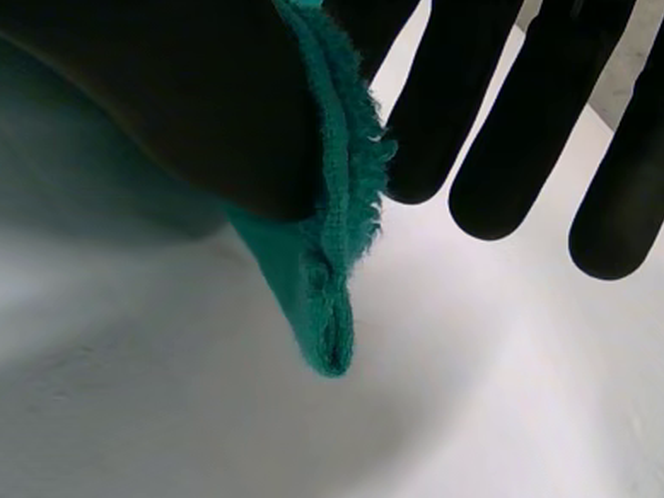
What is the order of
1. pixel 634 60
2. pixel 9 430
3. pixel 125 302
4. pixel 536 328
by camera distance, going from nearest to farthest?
pixel 9 430
pixel 125 302
pixel 536 328
pixel 634 60

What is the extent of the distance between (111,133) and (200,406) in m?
0.091

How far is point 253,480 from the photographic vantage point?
164 millimetres

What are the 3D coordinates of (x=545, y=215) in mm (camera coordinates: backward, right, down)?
(-362, 118, -18)

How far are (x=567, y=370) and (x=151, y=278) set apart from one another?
6.96 inches

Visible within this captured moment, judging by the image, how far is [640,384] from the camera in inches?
11.94

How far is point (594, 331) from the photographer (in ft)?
1.016

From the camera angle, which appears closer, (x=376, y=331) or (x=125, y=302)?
(x=125, y=302)

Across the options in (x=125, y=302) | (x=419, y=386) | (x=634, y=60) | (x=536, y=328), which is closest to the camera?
(x=125, y=302)

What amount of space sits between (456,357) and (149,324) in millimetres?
111

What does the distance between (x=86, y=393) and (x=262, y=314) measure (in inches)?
2.24

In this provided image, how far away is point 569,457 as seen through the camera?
23.7cm

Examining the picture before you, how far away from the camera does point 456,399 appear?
0.223m

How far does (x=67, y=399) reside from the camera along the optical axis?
0.497 feet

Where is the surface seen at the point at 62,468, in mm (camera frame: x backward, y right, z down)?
(-142, -55, 45)

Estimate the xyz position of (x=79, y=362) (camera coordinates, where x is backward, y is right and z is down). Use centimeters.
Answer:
(-15.9, -5.7, 2.6)

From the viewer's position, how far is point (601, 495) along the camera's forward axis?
23.3 centimetres

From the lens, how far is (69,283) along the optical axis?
0.170 m

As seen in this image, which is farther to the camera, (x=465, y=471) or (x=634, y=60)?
(x=634, y=60)

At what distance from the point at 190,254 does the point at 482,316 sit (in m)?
0.122

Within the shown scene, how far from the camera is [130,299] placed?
0.579ft

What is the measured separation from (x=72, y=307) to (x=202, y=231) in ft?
0.162

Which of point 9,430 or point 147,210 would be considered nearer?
point 9,430
